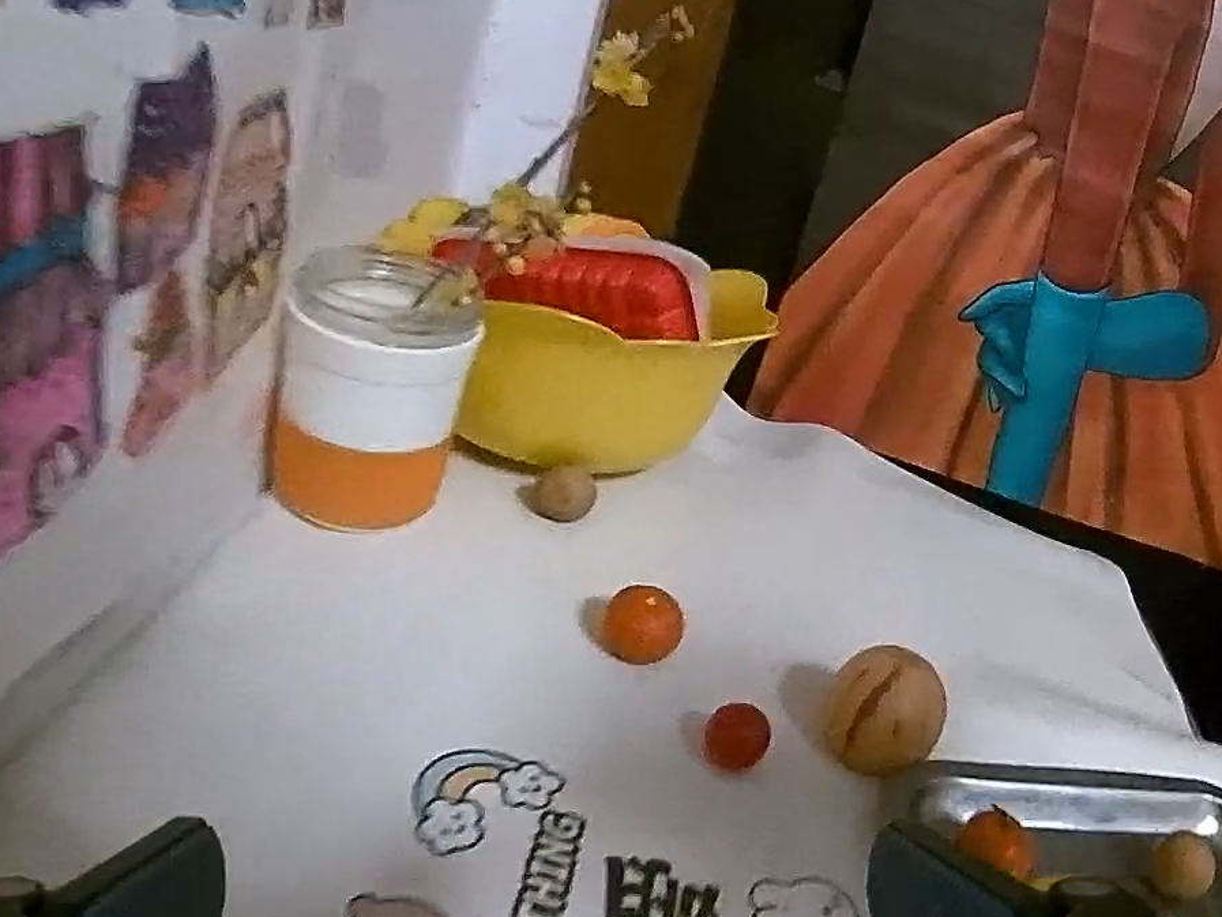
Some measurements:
Q1. Depth-wise, the yellow bowl at pixel (555,390) or the metal tray at pixel (1093,820): which comes first?
A1. The metal tray

Q2. If you measured straight from the small brown nut-like fruit at pixel (880,710) to the yellow bowl at pixel (555,390) with a ruler, what would you get, in inches?
A2. 8.3 inches

Q3. For my lab report, what is the width of the orange-and-white jar at pixel (373,360), in inches?
A3. 3.0 inches

